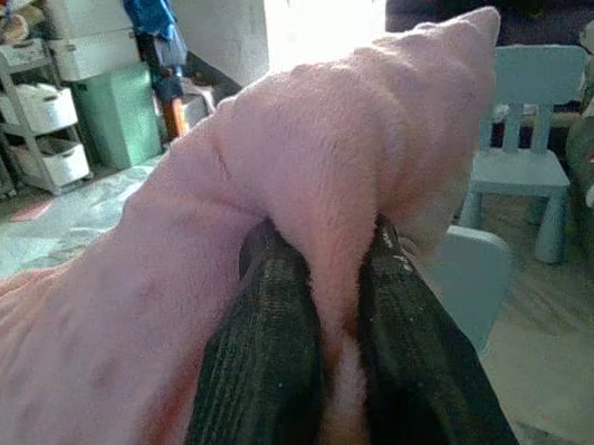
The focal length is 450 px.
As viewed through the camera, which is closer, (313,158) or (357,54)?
(313,158)

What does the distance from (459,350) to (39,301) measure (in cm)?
12.6

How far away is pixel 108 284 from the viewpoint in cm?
10.7

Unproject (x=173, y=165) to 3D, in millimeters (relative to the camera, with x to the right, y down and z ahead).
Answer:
(-31, -15, 115)

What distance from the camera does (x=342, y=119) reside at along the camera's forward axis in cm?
8.7

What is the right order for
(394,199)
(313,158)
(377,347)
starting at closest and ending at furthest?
(377,347) < (313,158) < (394,199)

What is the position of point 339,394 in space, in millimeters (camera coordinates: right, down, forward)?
(6, 25, 67)

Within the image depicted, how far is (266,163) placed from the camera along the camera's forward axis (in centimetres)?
9.3

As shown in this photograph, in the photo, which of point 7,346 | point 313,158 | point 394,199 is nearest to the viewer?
point 313,158

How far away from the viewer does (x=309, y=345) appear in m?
0.062

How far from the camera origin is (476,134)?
5.13 inches

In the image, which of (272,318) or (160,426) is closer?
(272,318)

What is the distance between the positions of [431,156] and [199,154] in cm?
5.7

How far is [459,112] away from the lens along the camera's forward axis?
0.123m

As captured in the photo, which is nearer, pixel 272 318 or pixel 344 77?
pixel 272 318

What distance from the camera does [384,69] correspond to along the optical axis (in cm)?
11.4

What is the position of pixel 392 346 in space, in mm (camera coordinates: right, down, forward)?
(13, 16, 62)

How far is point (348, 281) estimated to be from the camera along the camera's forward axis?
0.073 metres

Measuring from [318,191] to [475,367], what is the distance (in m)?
0.036

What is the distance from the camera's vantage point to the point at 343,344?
70 mm

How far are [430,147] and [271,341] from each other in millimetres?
72

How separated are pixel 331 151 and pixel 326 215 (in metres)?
0.013
